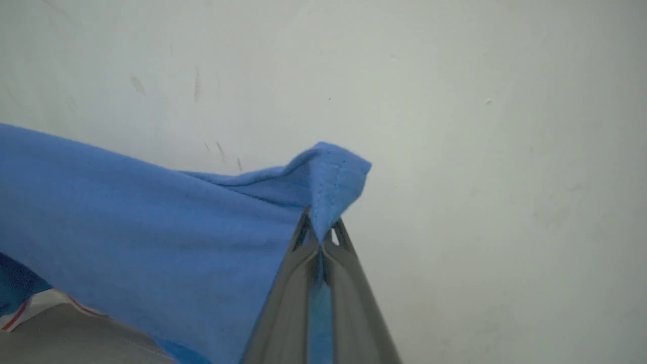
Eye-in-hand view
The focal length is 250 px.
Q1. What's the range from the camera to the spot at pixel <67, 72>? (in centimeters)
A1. 21.9 centimeters.

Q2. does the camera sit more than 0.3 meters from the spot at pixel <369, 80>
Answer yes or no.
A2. No.

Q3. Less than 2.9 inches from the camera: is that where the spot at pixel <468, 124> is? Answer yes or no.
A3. No.

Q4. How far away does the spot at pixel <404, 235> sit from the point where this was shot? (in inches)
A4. 8.9 inches.

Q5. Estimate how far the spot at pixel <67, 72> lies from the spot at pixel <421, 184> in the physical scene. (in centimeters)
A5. 33.2 centimeters.

